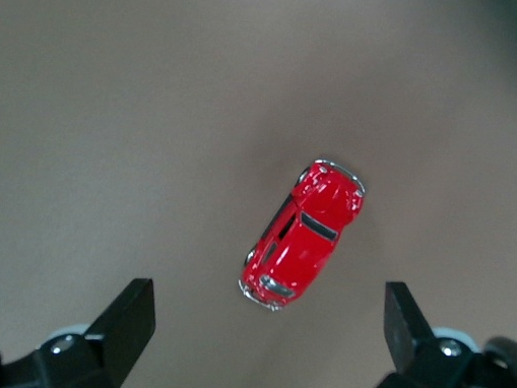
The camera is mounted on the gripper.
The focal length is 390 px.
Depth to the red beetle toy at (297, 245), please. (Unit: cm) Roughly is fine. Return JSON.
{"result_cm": 26}
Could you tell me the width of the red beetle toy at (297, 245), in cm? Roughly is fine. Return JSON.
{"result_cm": 5}
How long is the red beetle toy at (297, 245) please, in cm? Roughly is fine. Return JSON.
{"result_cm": 11}
